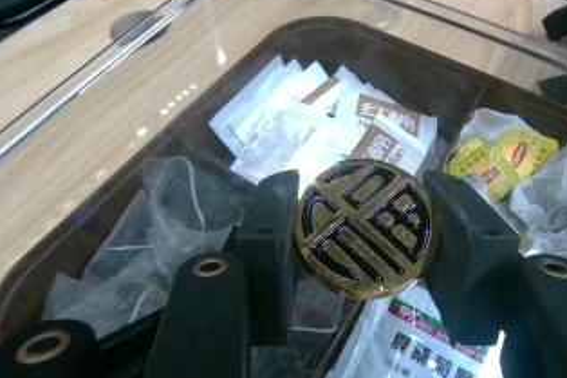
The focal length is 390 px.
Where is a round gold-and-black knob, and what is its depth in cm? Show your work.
Pixel: (365, 226)
Edges: (318, 276), (415, 179)
Size in the image = √((415 - 318)² + (276 - 179)²) = 137 px
True size ≈ 3.4 cm
Distance from the camera = focal length · true size / size in the image = 390 · 3.4 / 137 = 9.7 cm
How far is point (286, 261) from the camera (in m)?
0.081
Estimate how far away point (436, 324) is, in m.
0.162
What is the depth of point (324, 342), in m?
0.156
